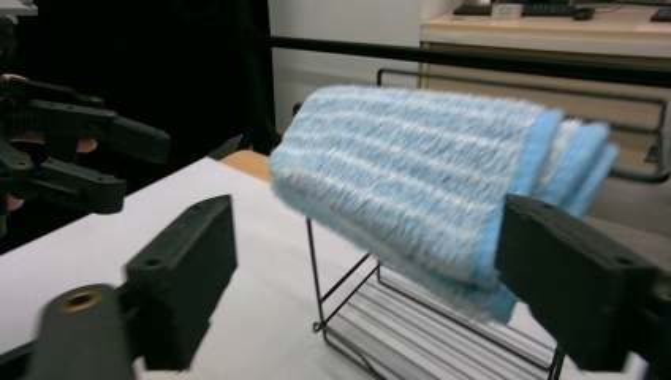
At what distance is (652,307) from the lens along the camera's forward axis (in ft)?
0.207

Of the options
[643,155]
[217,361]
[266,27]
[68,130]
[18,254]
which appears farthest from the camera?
[266,27]

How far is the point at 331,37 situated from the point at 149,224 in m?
1.290

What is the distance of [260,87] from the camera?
1613 millimetres

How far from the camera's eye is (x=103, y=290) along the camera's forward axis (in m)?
0.062

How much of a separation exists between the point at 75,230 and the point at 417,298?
0.549 metres

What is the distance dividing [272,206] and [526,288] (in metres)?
0.524

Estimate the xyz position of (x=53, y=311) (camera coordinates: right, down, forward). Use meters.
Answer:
(-0.048, 0.020, 0.058)

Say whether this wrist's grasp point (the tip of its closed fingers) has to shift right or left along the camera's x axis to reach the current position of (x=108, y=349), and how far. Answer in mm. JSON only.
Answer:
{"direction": "left", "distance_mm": 41}

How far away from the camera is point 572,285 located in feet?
0.235

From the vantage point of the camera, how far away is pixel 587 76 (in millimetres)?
836

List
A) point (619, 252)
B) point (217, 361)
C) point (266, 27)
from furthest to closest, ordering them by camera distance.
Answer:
point (266, 27) > point (217, 361) > point (619, 252)

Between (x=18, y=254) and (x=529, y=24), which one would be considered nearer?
(x=18, y=254)

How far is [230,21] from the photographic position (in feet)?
4.819

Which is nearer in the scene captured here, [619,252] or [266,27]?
[619,252]

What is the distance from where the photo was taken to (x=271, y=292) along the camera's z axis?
433mm

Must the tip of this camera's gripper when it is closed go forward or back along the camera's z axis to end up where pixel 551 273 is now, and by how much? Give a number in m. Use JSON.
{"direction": "back", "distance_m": 0.035}

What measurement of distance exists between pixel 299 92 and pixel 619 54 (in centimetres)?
134.6

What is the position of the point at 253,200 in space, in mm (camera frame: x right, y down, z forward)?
(-141, 16, 606)

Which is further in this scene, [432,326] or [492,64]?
[492,64]

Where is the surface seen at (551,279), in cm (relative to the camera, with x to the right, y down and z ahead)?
(5.0, 2.0, 7.8)

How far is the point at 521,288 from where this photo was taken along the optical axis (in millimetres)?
89

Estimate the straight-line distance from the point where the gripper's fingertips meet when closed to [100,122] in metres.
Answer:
0.229

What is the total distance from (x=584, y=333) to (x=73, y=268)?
598mm

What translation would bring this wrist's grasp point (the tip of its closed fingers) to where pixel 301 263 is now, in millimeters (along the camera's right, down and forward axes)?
(-54, 91, 359)

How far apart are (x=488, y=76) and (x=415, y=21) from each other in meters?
0.350

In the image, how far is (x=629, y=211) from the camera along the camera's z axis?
1421mm
